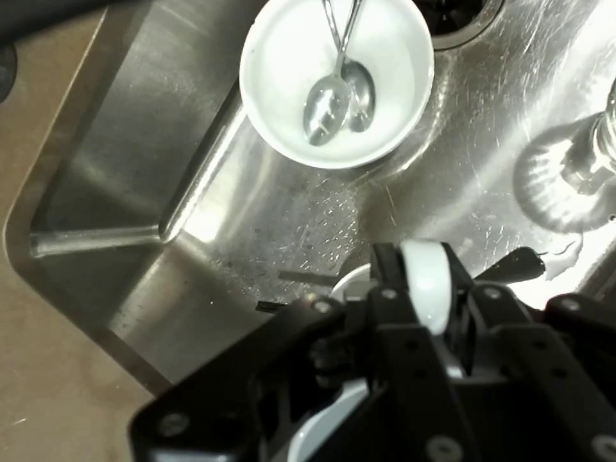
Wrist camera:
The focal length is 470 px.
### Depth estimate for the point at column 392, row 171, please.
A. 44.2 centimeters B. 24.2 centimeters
A

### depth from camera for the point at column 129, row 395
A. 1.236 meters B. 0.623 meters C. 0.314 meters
C

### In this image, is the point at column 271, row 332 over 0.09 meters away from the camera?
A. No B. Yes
B

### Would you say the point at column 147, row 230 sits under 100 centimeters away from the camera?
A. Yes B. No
A

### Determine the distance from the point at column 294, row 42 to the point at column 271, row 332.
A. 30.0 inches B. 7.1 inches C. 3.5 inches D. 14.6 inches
D

